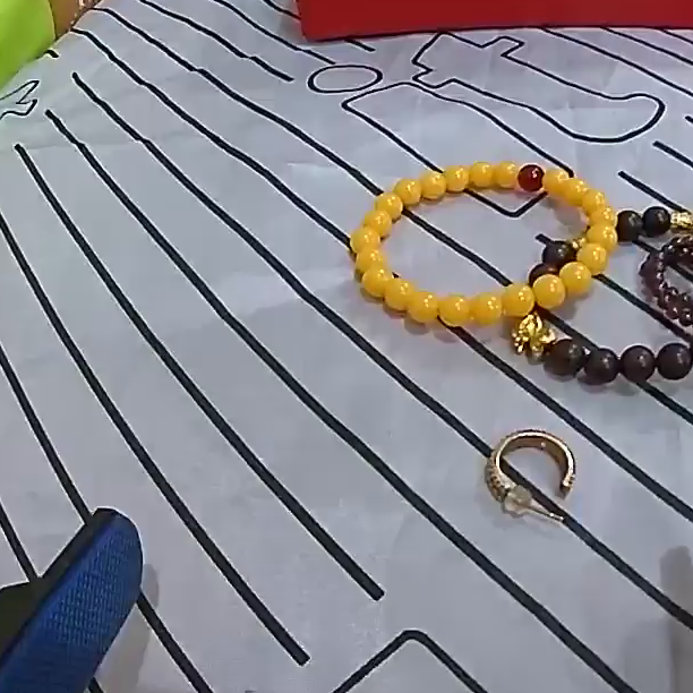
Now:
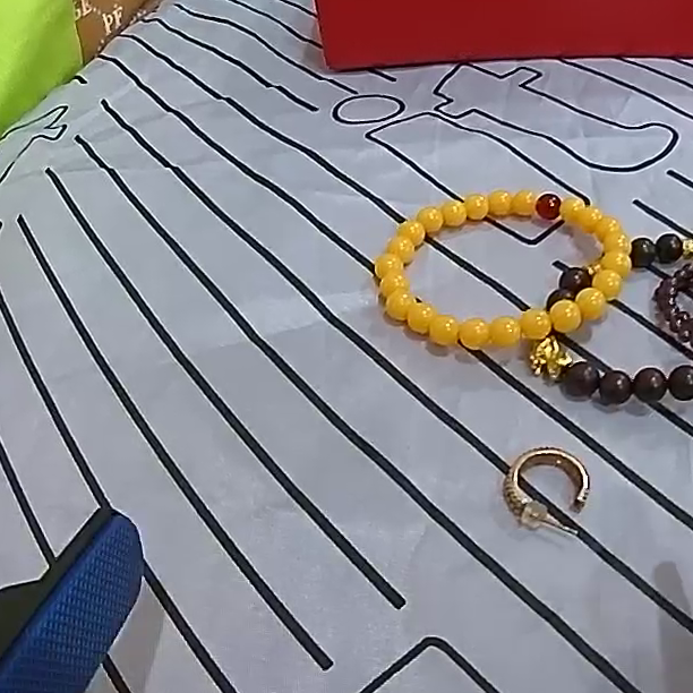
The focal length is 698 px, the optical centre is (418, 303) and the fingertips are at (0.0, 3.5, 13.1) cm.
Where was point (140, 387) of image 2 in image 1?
[111, 372]
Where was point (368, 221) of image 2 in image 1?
[345, 194]
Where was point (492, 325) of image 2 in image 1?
[472, 301]
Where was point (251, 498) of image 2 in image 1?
[226, 487]
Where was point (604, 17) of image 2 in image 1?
out of view
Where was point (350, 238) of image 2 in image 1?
[326, 211]
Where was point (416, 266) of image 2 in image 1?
[394, 240]
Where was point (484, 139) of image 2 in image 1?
[465, 110]
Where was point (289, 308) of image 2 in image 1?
[263, 286]
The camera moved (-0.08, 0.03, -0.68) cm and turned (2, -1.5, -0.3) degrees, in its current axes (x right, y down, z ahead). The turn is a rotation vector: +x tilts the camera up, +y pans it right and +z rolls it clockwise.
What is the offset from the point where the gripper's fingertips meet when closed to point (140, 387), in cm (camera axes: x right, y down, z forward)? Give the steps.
In image 1: (111, 372)
Lens distortion: too large to triangulate
Depth ≈ 16.8 cm
Right of the camera ≈ -7.1 cm
Down from the camera ≈ 2.2 cm
From the fingertips = (right, down, depth) - fingertips = (-7.1, 2.2, 16.8) - (0.0, 3.5, 13.1) = (-7.1, -1.3, 3.7) cm
If I closed now, would that point be between the fingertips? no
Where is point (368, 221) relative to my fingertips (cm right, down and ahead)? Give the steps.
In image 1: (345, 194)
Lens distortion: small
Without the rotation = (345, 194) rotated by (-2, 1.5, 0.3) degrees = (364, 219)
Shift in x = 364 - 368 = -4 px, too small to triangulate
Depth ≈ 20.5 cm
Right of the camera = (x - centre x) · depth / focal length = (368 - 418) · 20.5 / 698 = -1.5 cm
Down from the camera = (y - centre y) · depth / focal length = (221 - 303) · 20.5 / 698 = -2.4 cm
From the fingertips = (right, down, depth) - fingertips = (-1.5, -2.4, 20.5) - (0.0, 3.5, 13.1) = (-1.5, -5.9, 7.4) cm
If I closed now, would that point be between the fingertips? no
